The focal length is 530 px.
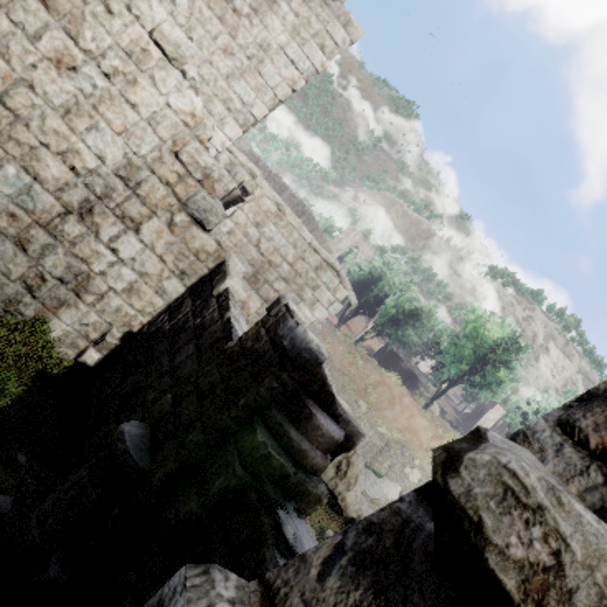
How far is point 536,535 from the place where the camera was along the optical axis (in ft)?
3.94

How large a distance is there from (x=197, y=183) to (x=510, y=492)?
352 inches

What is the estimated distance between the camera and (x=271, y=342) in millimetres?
5868

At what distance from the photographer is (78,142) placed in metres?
8.73

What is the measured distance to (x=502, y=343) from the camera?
50039mm

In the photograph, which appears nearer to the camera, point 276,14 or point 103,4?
point 103,4

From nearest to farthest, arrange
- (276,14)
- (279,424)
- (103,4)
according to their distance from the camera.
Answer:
(279,424), (103,4), (276,14)

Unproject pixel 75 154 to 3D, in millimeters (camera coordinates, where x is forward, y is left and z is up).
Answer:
(8789, 3633, 2465)

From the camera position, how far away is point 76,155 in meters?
8.80

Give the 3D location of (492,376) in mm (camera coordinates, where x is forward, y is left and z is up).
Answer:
(50979, -18685, -6987)

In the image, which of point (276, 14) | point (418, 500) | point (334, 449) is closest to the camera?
point (418, 500)

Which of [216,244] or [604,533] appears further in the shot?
[216,244]

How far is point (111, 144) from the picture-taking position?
887cm

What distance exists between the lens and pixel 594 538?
119 cm

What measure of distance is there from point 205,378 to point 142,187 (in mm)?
4445

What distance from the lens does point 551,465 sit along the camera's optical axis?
159 centimetres

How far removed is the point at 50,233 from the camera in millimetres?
9170

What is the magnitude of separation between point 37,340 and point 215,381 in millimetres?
4648

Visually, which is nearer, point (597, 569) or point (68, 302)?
point (597, 569)

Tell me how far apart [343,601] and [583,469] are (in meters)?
0.77

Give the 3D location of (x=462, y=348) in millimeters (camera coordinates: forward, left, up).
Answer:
(49319, -15253, -4097)

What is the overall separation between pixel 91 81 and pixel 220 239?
131 inches

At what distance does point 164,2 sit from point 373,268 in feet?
165
